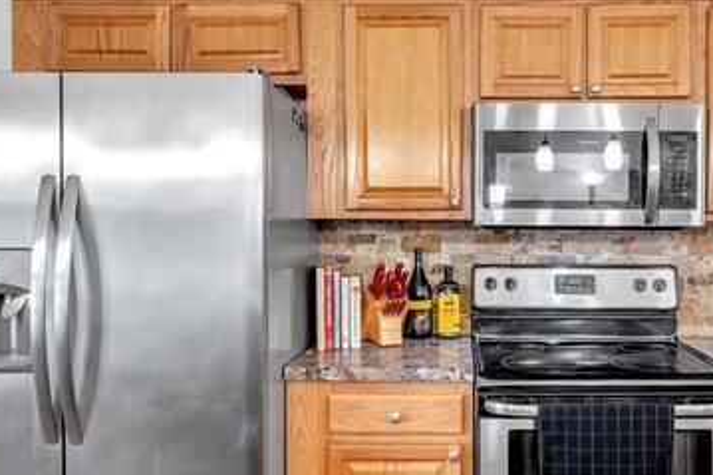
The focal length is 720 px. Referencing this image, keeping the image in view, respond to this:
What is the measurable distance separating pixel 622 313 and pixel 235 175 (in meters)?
1.49

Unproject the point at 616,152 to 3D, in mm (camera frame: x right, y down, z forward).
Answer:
(855, -281, 2267)

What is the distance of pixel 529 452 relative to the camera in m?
2.04

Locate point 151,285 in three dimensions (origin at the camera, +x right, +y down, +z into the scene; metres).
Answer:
(-0.51, 0.12, 1.91)

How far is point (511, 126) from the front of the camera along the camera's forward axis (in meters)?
2.30

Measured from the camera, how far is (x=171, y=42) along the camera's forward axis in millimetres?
2505

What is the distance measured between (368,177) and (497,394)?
85cm

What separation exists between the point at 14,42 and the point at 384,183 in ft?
4.36

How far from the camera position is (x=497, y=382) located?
2.04 m

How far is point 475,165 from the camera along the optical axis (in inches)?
91.9

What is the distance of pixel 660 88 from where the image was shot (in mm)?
2303

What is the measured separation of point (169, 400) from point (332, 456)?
50cm

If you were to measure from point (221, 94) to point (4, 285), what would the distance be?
2.35ft

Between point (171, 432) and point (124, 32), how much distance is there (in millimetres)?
1367

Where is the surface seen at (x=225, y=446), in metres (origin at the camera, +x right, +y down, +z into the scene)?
(-0.33, 0.54, 1.93)

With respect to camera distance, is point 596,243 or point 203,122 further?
point 596,243

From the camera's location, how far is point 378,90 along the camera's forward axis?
2.42 m

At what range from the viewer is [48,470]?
1.94m

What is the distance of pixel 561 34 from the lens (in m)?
2.35

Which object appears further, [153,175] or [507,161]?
[507,161]

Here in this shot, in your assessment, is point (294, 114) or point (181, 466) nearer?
point (181, 466)
